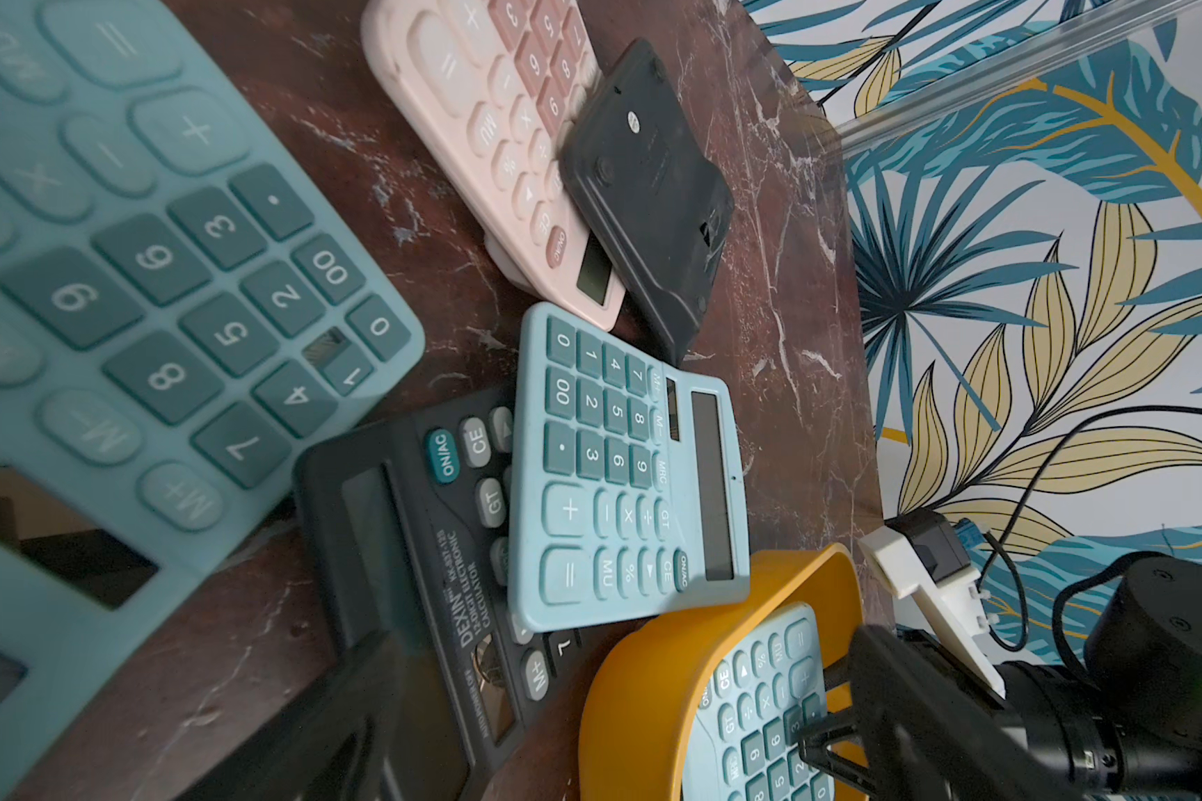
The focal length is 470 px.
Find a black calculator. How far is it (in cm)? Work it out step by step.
Position in the image: (405, 486)
Edge pixels: (398, 417), (503, 761)
Apparent span = sqrt((503 - 398)^2 + (761 - 417)^2) = 360 px
True span ≈ 11.7 cm
Depth = focal length * true span / apparent span = 470 * 11.7 / 360 = 15.3 cm
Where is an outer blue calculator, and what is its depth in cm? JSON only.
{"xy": [187, 327], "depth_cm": 11.6}
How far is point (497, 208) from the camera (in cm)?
16.6
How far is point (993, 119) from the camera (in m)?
0.646
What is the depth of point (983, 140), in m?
0.653
